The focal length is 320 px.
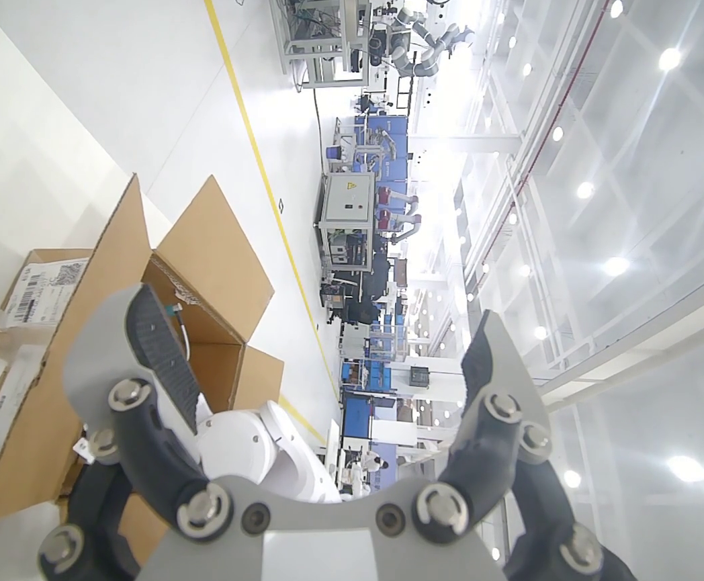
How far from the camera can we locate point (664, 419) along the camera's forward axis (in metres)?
3.585

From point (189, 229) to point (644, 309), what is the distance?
508.1cm

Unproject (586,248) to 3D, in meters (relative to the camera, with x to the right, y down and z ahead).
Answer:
(3.412, -0.613, 4.774)

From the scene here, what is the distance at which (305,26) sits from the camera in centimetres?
318.2

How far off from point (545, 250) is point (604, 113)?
83.31 inches

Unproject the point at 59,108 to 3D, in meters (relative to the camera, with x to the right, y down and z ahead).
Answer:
(-0.361, -0.226, 0.355)

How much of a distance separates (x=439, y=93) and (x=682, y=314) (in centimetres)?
552.8

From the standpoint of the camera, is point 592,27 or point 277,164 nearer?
point 277,164

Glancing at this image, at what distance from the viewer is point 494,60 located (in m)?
6.148

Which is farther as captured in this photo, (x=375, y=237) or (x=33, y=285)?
(x=375, y=237)

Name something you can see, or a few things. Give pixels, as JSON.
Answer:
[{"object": "box", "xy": [123, 246]}]

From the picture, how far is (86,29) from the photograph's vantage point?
3.161 feet

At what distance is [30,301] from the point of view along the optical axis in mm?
326

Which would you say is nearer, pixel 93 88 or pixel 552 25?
pixel 93 88

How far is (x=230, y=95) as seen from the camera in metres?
2.063

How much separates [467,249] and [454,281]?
78.1 cm

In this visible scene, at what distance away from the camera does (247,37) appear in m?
2.255

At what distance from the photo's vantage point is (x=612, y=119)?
4.170 m
